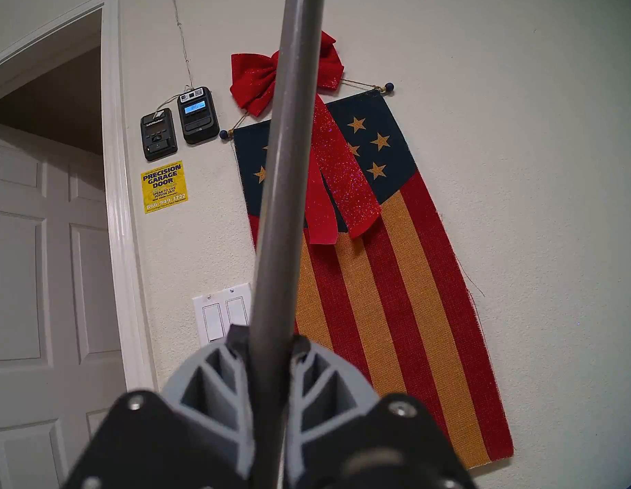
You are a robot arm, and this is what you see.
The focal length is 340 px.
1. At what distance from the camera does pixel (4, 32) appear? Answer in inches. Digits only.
9.9
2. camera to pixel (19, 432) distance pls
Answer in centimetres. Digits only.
16.1
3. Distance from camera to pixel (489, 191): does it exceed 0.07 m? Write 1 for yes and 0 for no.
1
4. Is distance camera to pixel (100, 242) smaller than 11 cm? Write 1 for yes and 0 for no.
0
